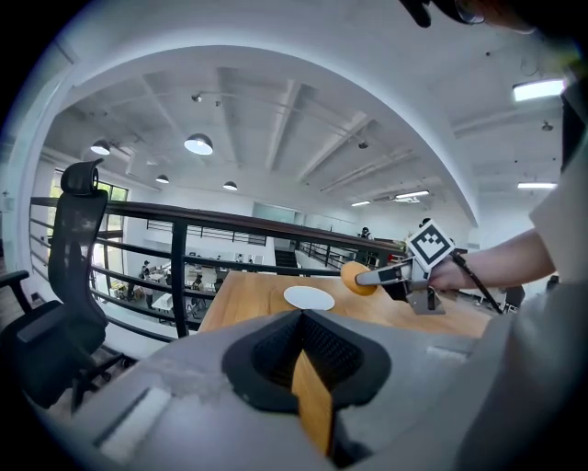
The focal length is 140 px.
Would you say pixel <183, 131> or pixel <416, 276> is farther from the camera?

pixel <183, 131>

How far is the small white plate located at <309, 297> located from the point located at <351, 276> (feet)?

0.6 feet

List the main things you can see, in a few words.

White plate, wooden table, black office chair, railing, ceiling lamps, marker tag, person's arm, round orange-yellow item

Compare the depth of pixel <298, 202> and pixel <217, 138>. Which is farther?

pixel <298, 202>

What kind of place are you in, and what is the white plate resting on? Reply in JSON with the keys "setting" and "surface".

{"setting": "upper level of an open office", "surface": "wooden table"}

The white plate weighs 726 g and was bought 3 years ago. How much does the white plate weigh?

The white plate weighs 726 g.

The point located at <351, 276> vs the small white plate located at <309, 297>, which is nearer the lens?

the point located at <351, 276>

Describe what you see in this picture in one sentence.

A person's arm reaches in from the right by a handheld device with a black-and-white square marker and a round orange-yellow item at its end, near a white plate on a wooden table beside a railing overlooking a large office.

